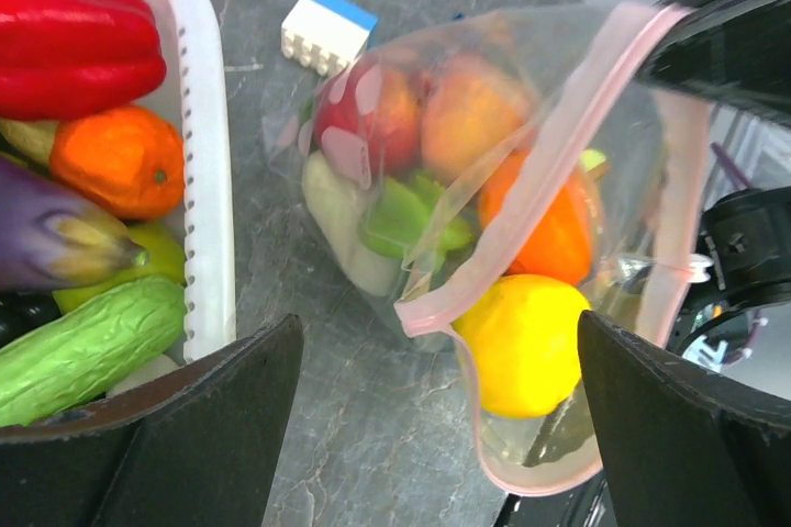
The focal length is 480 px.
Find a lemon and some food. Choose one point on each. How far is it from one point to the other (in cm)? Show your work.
Lemon: at (516, 328), depth ≈ 21.0 cm
Food: at (69, 359), depth ≈ 22.0 cm
Gap across the image ≈ 20.8 cm
Depth gap = 22.0 - 21.0 = 1.0 cm
Straight-line distance = sqrt(gap across the image^2 + depth gap^2) = sqrt(20.8^2 + 1.0^2) = 20.8 cm
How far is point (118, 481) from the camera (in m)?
0.065
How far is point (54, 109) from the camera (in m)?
0.243
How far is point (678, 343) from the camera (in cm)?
43.8
